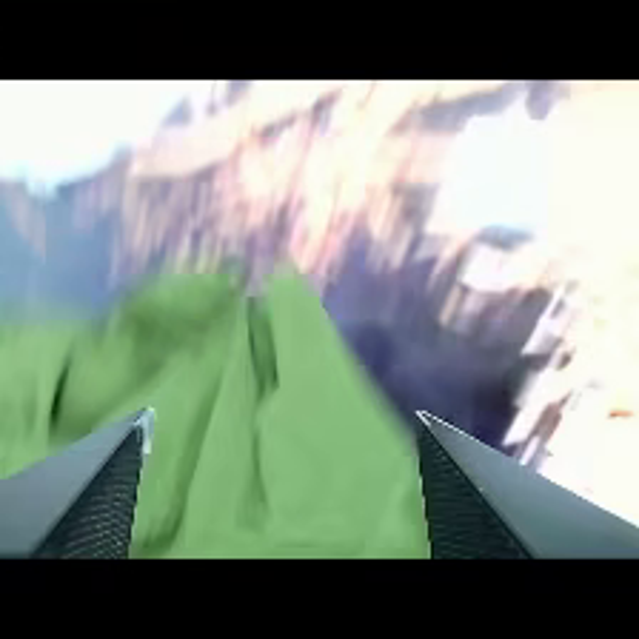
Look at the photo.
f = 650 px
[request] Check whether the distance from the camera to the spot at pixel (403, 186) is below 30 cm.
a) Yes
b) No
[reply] b
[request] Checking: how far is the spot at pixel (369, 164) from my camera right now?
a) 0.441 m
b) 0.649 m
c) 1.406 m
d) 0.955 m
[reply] a
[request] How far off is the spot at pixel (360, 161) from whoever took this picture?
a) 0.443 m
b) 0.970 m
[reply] a
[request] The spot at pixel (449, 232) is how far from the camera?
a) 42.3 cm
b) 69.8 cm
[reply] a
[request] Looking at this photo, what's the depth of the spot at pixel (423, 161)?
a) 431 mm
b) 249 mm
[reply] a
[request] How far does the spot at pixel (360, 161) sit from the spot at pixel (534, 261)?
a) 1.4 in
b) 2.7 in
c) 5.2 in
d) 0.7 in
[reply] c
